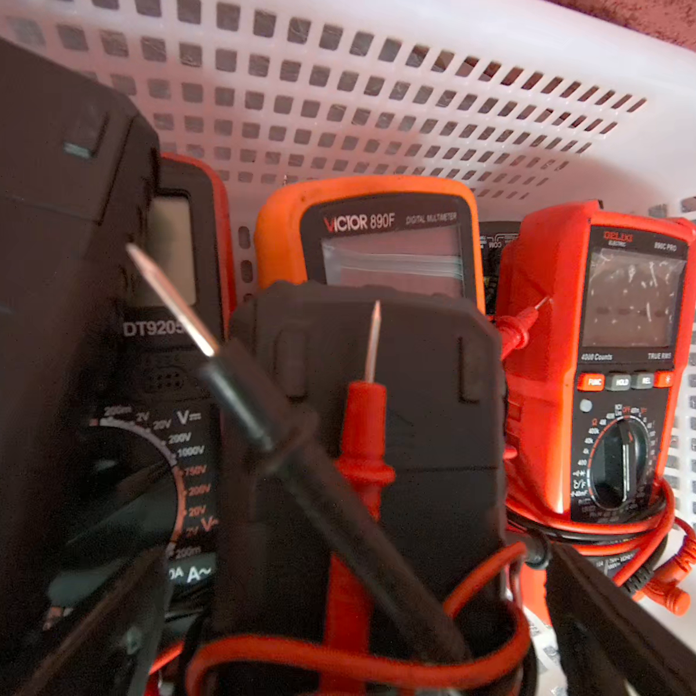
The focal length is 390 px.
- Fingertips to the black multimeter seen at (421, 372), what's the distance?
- ~48 millimeters
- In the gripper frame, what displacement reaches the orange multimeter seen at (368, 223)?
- right by 4 millimeters, then up by 65 millimeters, then forward by 60 millimeters
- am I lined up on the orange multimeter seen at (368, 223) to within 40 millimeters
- no
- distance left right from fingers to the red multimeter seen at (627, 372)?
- right by 117 millimeters
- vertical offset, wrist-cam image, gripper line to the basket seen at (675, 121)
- up by 93 millimeters
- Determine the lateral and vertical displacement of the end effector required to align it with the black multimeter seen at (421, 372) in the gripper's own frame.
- right by 14 millimeters, then up by 44 millimeters
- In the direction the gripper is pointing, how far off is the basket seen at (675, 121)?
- ~145 millimeters
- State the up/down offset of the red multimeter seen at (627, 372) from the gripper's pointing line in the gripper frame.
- up by 2 millimeters
